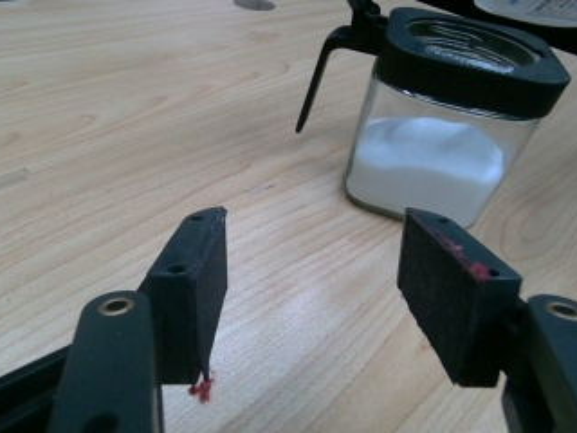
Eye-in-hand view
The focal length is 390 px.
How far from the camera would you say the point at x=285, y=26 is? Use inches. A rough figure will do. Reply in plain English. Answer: The point at x=285, y=26 sits 16 in from the camera.
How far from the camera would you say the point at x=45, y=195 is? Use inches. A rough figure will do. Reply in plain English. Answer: The point at x=45, y=195 sits 7 in from the camera.
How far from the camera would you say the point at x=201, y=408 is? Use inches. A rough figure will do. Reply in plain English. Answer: The point at x=201, y=408 sits 5 in from the camera.
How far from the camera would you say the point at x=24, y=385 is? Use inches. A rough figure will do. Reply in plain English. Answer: The point at x=24, y=385 sits 2 in from the camera.
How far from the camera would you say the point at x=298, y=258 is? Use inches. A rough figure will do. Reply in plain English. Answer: The point at x=298, y=258 sits 7 in from the camera.
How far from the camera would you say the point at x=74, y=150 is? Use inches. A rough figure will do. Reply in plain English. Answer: The point at x=74, y=150 sits 8 in from the camera.
